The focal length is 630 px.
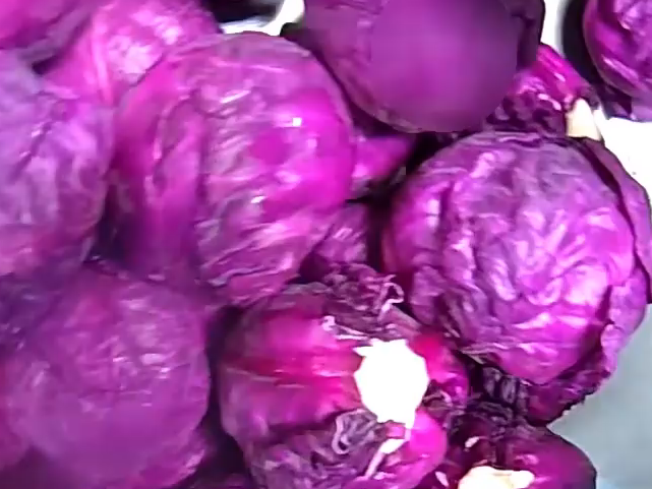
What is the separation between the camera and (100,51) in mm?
283

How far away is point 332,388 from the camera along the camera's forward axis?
24.7cm

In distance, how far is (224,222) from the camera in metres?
0.232

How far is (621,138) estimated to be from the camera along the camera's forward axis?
0.448 meters

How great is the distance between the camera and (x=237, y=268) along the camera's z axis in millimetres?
242

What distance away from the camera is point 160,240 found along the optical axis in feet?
0.761

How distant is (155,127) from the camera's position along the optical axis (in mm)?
224

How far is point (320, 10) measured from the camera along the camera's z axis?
0.803 ft

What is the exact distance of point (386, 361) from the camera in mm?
247

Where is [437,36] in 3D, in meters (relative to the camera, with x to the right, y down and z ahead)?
(0.042, -0.081, 0.232)

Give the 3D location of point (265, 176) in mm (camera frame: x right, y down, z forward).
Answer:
(-22, -25, 231)
